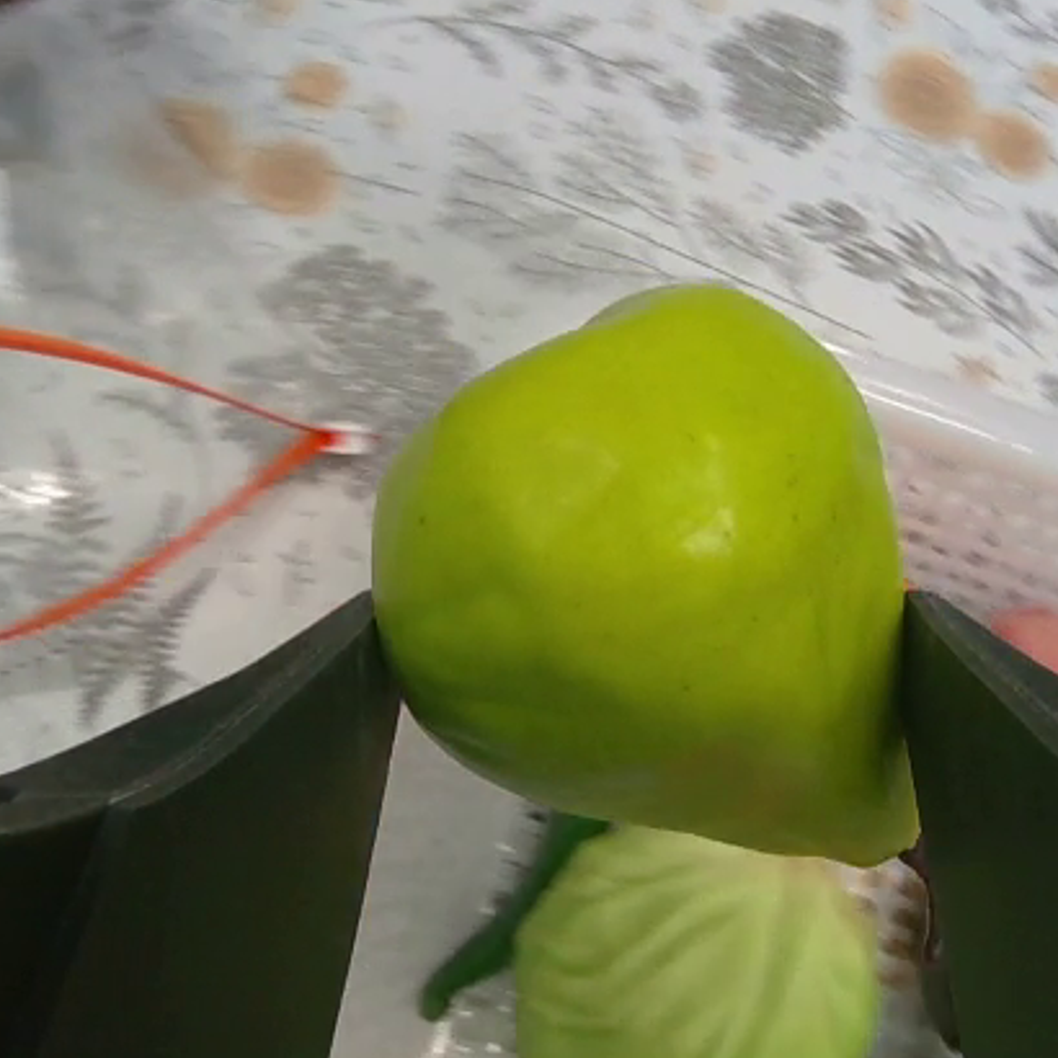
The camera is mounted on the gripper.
- Which object lies further away from the lens, the dark green long vegetable or the light green round plastic fruit at 641,558?
- the dark green long vegetable
- Determine whether the light green round plastic fruit at 641,558 is wider than 7 in. Write 1 for yes and 0 for no.
- 0
- How much distance lies between the light green round plastic fruit at 641,558 and the dark green long vegetable at 481,958, point to point (inches)?
- 9.4 in
